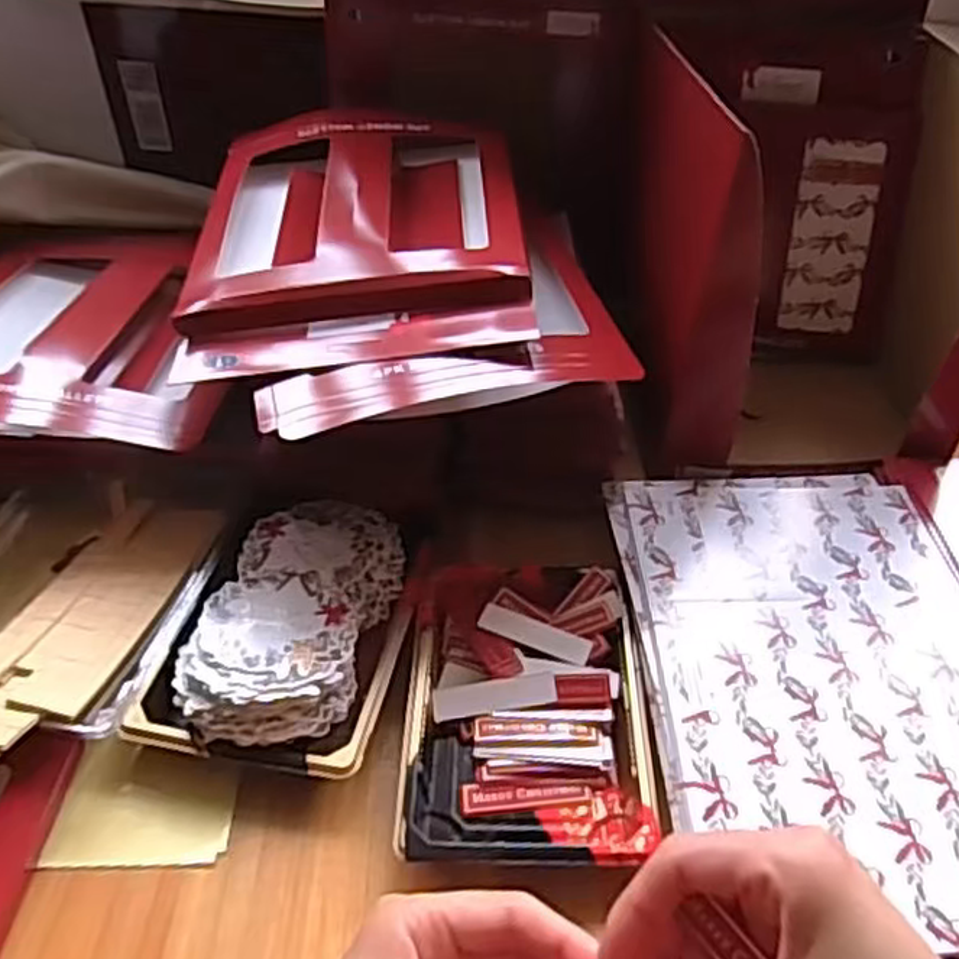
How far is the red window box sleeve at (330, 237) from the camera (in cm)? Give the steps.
Endpoints: (177, 302), (529, 261)
Actual size ≈ 22.9 cm
Size in the image = √((529 − 177)² + (302 − 261)²) = 354 px
Focal length ≈ 940 px
Depth = focal length × actual size ÷ size in the image = 940 × 22.9 ÷ 354 = 60.8 cm
